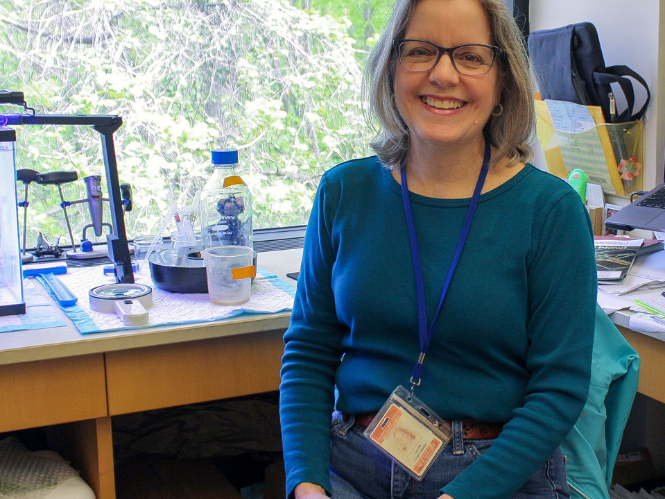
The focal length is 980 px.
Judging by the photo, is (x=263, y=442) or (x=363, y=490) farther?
(x=263, y=442)

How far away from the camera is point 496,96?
151 centimetres

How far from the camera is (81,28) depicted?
2.44 meters

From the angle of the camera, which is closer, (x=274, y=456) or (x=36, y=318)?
(x=36, y=318)

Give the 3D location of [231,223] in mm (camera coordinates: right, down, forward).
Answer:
(-206, -56, 2046)

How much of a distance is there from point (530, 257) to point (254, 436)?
1.16 m

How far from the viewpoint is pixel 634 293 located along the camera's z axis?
1882 mm

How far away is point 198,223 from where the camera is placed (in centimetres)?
212

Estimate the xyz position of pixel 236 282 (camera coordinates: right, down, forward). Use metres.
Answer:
(-0.18, 0.06, 1.93)

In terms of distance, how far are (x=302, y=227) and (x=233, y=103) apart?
1.23ft

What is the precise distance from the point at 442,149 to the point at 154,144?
1.21 metres

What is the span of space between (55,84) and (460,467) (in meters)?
1.52

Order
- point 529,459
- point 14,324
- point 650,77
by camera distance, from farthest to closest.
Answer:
point 650,77 > point 14,324 > point 529,459

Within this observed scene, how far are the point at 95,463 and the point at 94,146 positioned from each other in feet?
3.11

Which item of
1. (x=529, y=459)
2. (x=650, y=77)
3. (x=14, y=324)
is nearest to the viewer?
(x=529, y=459)

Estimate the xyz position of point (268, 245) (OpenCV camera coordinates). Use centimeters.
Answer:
(-16, -1, 255)

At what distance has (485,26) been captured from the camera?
1.46m

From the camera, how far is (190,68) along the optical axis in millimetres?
2529

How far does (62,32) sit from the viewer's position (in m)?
2.43

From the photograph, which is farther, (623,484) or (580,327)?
(623,484)

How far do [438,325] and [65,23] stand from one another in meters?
1.44

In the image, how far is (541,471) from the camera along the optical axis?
4.72ft

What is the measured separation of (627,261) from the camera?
79.5 inches
